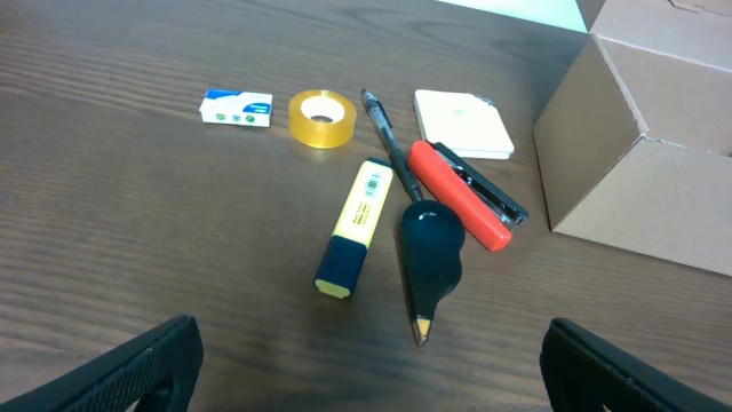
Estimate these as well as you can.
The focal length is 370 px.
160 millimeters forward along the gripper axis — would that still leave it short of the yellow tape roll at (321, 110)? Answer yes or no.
Yes
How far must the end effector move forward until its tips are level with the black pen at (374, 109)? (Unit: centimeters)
I'd say 26.7 centimeters.
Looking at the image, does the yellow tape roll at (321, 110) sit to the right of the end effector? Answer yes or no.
No
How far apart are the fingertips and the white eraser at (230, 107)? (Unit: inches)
Looks like 9.9 inches.
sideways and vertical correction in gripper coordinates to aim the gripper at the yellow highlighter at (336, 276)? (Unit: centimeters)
You'd move 1.8 centimeters left and 5.9 centimeters down.
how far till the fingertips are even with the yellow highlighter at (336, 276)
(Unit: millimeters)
106 millimeters.
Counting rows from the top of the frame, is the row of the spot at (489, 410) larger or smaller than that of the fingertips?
The row number is larger for the spot at (489, 410).
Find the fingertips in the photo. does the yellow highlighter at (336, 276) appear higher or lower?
In the photo, the yellow highlighter at (336, 276) appears higher than the fingertips.
